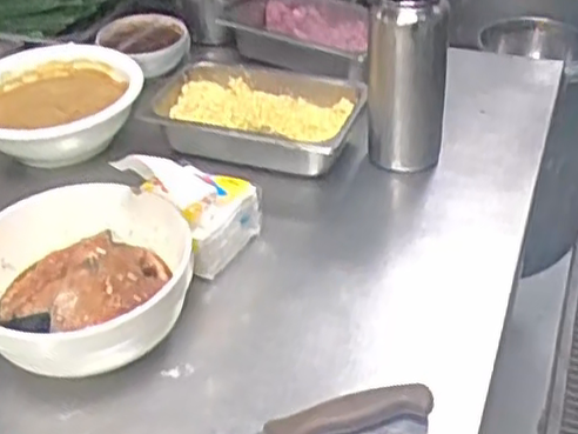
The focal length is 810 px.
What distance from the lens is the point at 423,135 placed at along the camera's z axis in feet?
3.080

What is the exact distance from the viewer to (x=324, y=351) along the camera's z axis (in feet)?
2.444

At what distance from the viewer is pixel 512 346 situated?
1.734m

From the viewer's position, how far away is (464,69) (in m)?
1.066

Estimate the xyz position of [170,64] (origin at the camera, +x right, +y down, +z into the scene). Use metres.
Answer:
(-0.159, -0.206, 1.090)

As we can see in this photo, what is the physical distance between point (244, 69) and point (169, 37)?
0.182m

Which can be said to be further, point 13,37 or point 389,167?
point 13,37

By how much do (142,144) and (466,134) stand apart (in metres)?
0.395

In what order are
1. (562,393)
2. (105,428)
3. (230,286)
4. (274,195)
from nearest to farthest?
(105,428)
(230,286)
(274,195)
(562,393)

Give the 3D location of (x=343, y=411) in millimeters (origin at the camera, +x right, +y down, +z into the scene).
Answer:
(45, 160, 664)

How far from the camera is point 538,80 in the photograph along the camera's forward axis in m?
1.089

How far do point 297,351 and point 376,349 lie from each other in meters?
0.073

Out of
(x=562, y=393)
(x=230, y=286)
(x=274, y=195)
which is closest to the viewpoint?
(x=230, y=286)

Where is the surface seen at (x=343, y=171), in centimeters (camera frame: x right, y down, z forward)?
(6.5, -5.4, 95.6)

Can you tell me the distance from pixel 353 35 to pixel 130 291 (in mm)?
600

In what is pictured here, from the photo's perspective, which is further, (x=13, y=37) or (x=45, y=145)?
(x=13, y=37)

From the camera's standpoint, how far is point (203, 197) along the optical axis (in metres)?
0.794

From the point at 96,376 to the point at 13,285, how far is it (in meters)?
0.119

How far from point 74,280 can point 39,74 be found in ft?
1.424

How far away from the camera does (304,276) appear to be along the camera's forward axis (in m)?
0.816

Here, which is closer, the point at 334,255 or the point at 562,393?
the point at 334,255

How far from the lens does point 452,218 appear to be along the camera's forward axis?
0.897 m

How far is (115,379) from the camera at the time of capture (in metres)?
0.719
